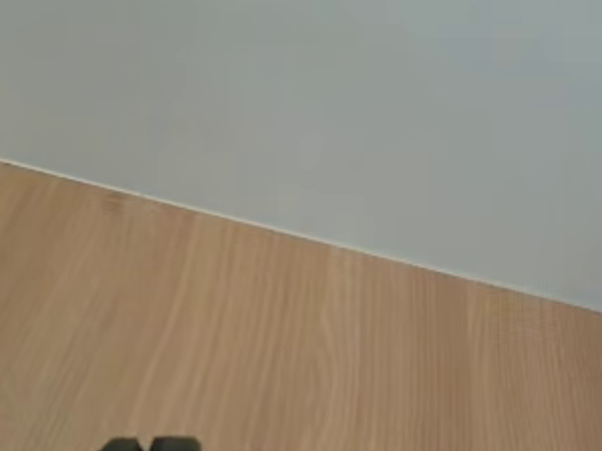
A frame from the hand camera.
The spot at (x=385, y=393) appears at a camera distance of 397 mm.
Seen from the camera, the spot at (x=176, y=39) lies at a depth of 401 mm.
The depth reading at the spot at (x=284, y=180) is 450 mm.
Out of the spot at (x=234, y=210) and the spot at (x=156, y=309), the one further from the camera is the spot at (x=234, y=210).
